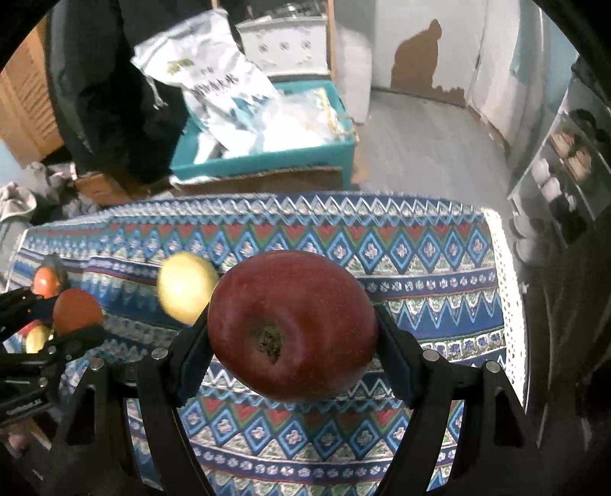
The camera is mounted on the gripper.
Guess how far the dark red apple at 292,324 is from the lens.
The estimated depth of the dark red apple at 292,324 from the camera is 2.8in.
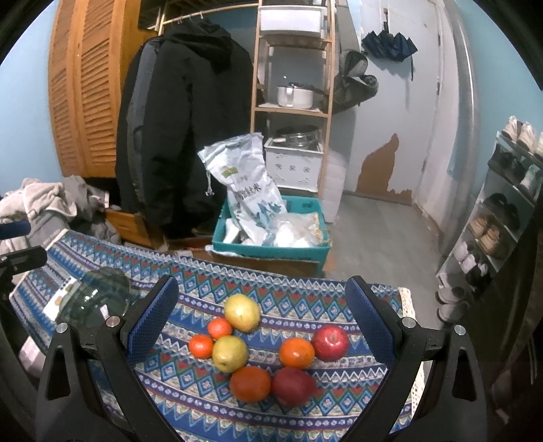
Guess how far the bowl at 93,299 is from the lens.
The estimated depth of the bowl at 93,299 from the camera is 14.5in.
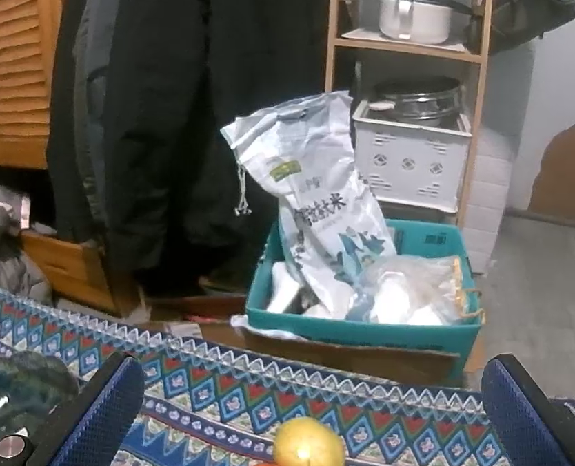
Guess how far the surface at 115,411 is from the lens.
The estimated depth of the surface at 115,411 from the camera is 3.7in.
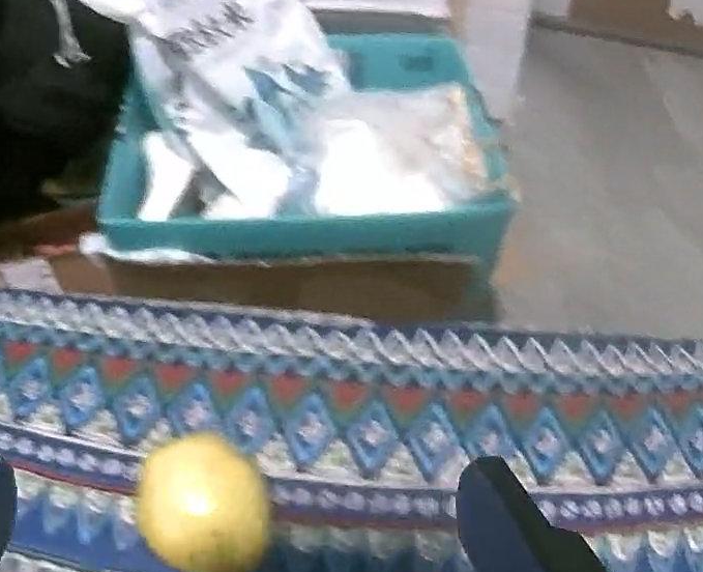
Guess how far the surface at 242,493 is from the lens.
The estimated depth of the surface at 242,493 from the camera is 11.5in.
